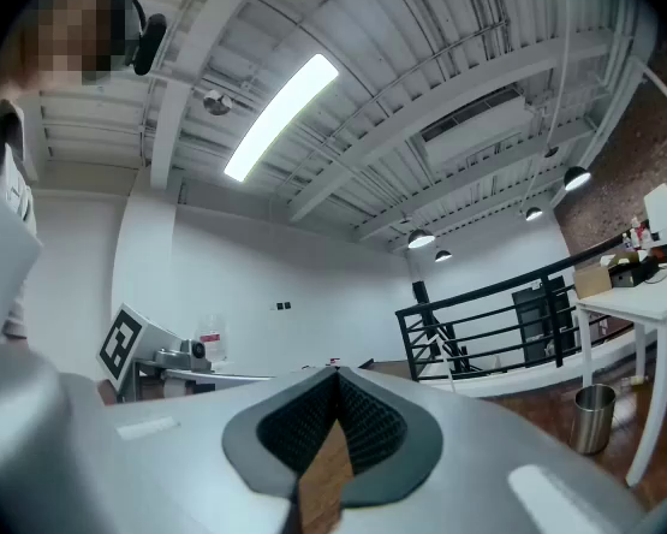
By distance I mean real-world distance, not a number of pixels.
- Euclidean distance point column 337, row 285 to point column 316, row 161: 2.08m
- point column 465, row 306 distance from lens: 5.23m
- point column 316, row 161 observed depth: 2.25m
- camera range to point column 337, row 285: 3.33m
- depth at point column 376, row 288: 4.37m
- point column 359, row 150 camera depth: 1.96m
- point column 331, row 116 camera range: 1.65m
